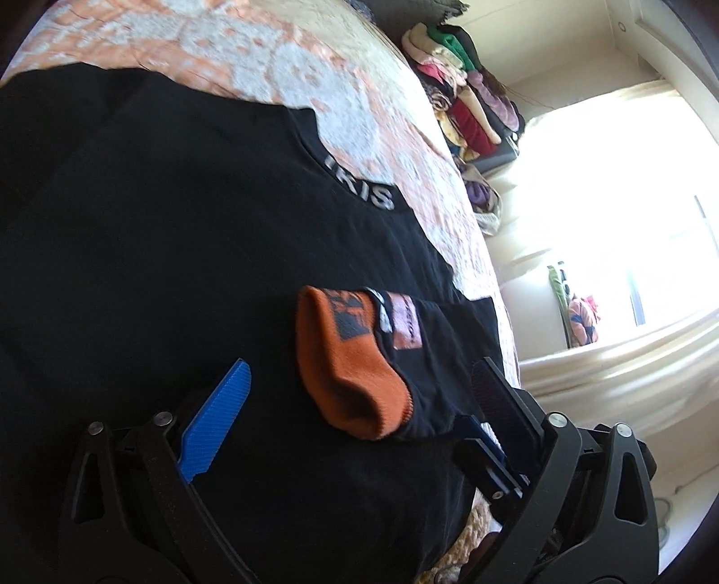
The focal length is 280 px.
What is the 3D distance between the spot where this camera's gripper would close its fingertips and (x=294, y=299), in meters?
0.046

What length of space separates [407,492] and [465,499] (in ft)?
0.527

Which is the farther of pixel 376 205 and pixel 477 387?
pixel 376 205

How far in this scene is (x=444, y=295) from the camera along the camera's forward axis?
0.292 metres

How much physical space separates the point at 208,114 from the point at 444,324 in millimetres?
261

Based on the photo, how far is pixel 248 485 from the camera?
8.5cm

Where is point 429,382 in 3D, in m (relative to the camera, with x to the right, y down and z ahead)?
(0.058, 0.079, 0.214)

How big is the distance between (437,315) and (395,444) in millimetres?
134

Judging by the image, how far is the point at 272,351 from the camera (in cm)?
12.4

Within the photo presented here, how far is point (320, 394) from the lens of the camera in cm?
12.6

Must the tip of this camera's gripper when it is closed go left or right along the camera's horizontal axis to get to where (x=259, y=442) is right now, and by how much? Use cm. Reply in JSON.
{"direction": "left", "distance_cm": 4.2}

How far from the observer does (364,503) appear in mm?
120

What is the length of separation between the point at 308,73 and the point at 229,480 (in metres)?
0.378

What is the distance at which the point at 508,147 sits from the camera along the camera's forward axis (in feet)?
5.149

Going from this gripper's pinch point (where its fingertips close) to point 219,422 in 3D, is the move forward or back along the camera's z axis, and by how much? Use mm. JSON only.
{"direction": "back", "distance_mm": 53}

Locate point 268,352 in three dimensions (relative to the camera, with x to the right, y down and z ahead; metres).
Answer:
(-0.042, 0.031, 0.122)

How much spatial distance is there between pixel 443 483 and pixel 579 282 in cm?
183.9

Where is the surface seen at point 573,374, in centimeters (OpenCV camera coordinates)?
(118.6, 48.7, 113.4)

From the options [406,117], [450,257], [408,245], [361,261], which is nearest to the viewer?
[361,261]

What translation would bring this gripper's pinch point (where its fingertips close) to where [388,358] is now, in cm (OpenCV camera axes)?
(2.1, 1.5, 5.4)

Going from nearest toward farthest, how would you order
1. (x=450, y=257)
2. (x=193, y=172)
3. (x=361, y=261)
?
(x=193, y=172) < (x=361, y=261) < (x=450, y=257)

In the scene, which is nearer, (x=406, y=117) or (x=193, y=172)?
(x=193, y=172)

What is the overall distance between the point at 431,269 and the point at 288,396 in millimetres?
213

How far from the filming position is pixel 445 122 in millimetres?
1394

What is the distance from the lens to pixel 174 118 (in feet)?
0.331

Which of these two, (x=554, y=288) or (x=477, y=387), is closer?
(x=477, y=387)

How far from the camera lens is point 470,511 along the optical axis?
9.47 inches
